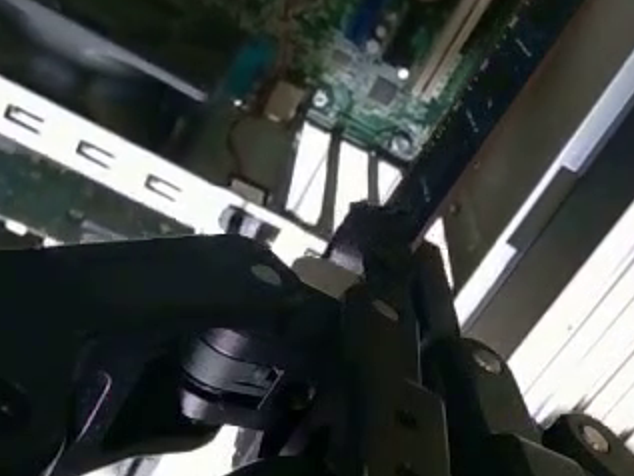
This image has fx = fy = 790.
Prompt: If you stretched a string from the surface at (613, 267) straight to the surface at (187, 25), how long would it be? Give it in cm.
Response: 27.3 centimeters

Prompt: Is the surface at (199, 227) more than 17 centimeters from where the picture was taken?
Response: Yes

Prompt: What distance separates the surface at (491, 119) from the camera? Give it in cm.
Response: 15.0 centimeters

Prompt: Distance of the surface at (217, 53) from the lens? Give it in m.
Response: 0.291 meters

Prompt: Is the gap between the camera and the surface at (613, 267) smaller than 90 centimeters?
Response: Yes

